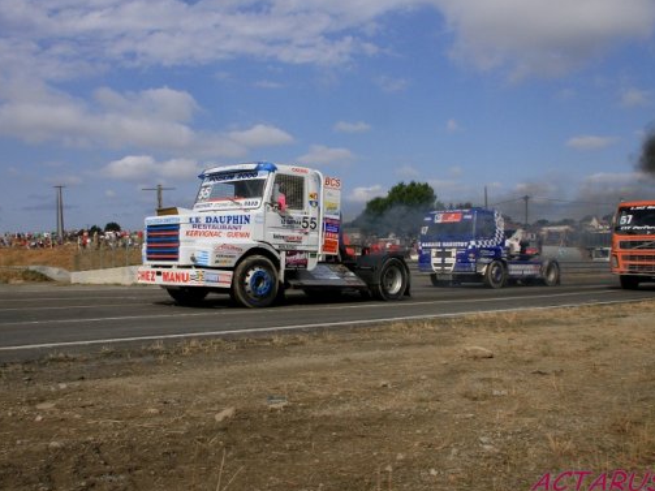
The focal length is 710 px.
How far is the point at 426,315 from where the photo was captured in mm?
13172

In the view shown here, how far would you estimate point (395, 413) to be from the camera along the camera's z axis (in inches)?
205

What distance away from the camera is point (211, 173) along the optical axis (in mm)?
15606

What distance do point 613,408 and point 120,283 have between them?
23.3 meters

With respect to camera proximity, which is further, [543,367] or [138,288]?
[138,288]

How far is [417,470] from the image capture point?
3.99 m

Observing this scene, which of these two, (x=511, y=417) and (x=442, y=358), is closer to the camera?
(x=511, y=417)

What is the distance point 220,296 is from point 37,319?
6.35 meters

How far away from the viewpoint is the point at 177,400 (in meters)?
5.52

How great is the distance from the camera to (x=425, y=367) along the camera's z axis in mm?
7101

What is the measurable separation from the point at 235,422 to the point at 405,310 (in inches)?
381

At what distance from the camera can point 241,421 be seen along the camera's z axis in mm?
4890

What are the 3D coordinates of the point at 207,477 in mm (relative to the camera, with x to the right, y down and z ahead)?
(-649, 1255, 3845)

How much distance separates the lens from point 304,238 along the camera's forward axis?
15.3 m

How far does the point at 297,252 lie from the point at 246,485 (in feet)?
37.9

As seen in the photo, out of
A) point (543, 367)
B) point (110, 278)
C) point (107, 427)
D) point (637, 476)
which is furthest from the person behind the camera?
point (110, 278)

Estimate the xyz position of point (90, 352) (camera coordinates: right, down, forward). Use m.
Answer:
(-2.76, 1.24, 8.28)

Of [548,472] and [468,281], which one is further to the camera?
[468,281]

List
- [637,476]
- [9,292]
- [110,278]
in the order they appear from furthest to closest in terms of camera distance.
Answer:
[110,278]
[9,292]
[637,476]

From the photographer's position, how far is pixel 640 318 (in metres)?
12.3

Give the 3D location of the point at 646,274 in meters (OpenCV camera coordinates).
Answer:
(9.48, 0.85, 21.12)

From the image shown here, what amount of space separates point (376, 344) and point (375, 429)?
13.6ft

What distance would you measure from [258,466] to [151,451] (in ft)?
2.26
